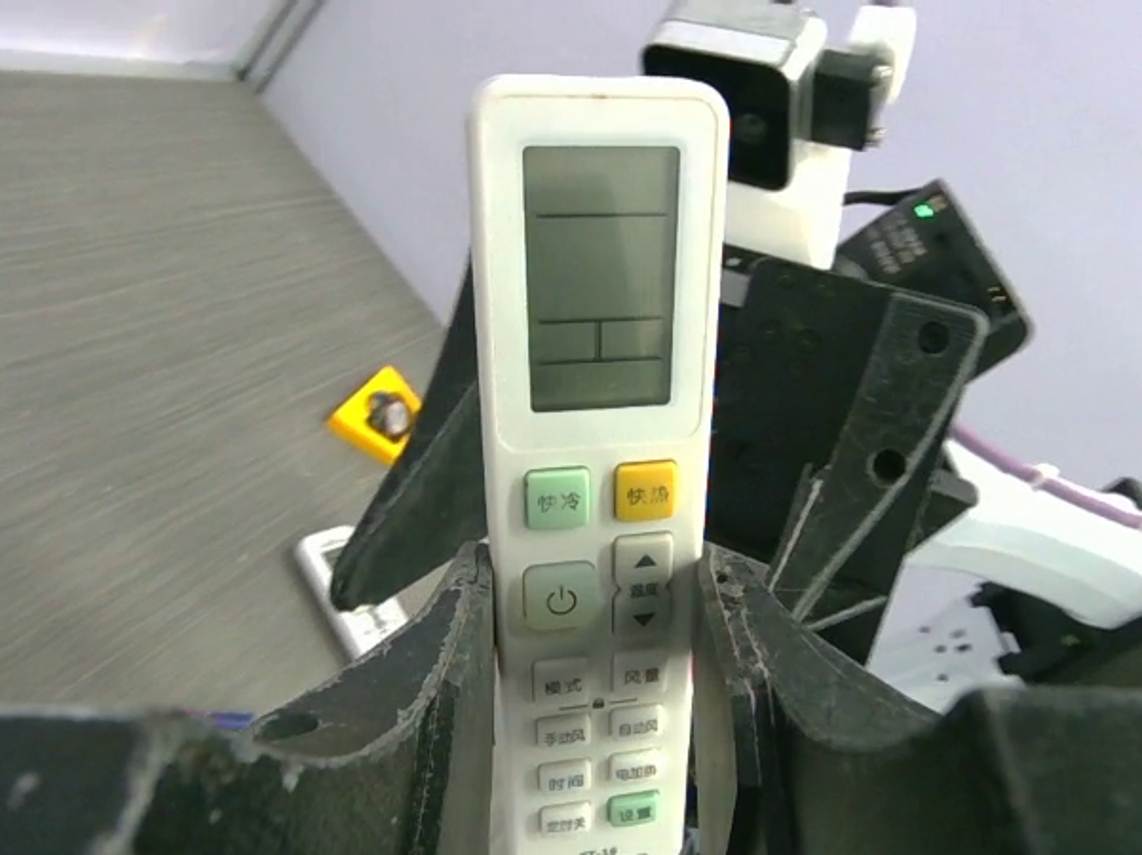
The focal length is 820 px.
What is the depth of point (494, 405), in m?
0.122
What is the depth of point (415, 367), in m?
0.797
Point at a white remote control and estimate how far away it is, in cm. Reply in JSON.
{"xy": [595, 151], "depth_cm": 11.0}
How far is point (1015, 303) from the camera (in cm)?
26.9
